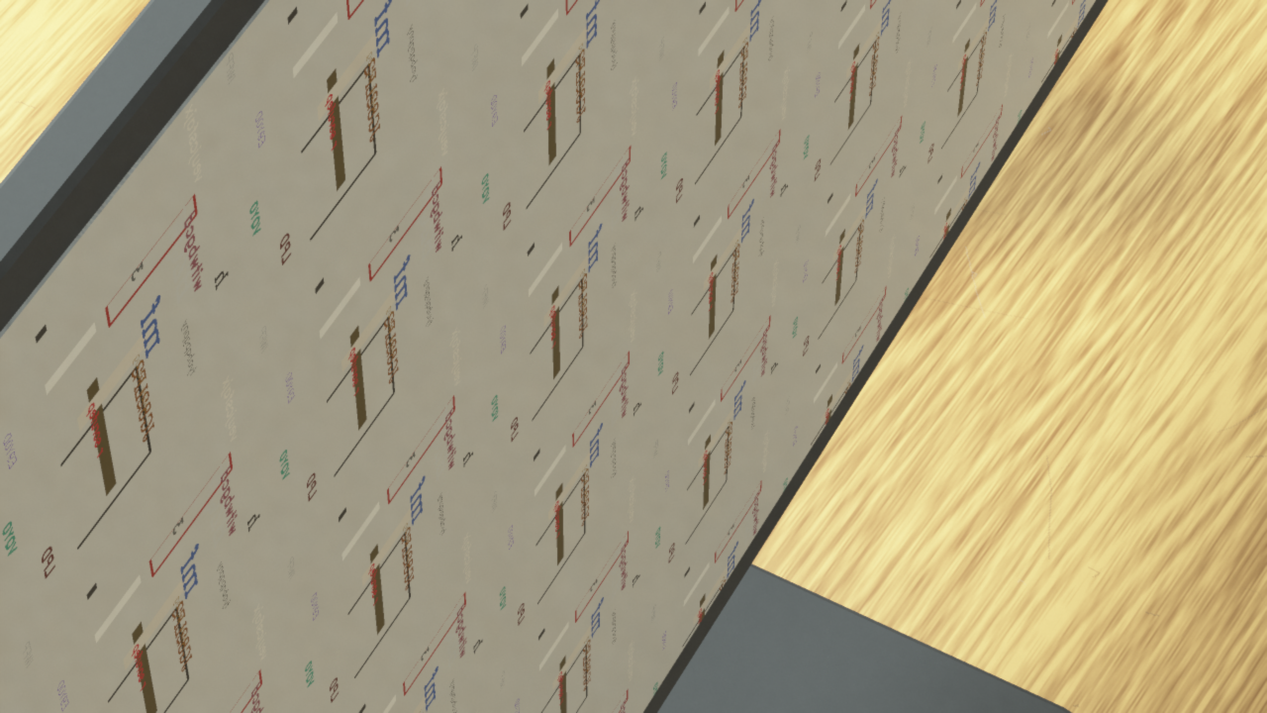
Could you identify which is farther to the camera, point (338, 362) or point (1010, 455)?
point (1010, 455)

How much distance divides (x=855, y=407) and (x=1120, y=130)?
0.375 feet

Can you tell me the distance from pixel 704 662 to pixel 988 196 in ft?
0.541

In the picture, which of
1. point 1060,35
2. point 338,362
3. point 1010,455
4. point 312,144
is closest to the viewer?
point 312,144

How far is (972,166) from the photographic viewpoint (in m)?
0.872

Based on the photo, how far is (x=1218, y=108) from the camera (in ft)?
3.433

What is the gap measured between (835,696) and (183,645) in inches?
15.37

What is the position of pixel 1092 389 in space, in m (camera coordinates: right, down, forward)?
(0.114, 0.008, 0.993)

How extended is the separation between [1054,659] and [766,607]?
0.070m

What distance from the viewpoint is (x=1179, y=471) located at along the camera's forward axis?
3.211 feet

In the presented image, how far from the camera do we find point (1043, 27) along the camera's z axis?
0.879 metres

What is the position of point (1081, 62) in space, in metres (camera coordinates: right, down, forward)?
(0.119, -0.078, 1.055)

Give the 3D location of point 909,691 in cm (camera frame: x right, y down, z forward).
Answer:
(6.4, 7.8, 93.0)

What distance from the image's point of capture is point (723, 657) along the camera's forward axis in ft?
3.069

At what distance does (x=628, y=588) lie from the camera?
0.756m

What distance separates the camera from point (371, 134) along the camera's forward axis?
0.543 meters

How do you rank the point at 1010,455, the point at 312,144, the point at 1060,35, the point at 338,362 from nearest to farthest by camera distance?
the point at 312,144, the point at 338,362, the point at 1060,35, the point at 1010,455

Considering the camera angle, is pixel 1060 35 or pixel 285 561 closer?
pixel 285 561

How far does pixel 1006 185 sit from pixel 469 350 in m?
0.434

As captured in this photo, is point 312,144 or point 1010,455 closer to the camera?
point 312,144

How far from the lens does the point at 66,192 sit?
1.527 ft

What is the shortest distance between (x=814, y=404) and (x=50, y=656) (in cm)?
33.5

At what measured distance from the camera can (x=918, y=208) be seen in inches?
33.15
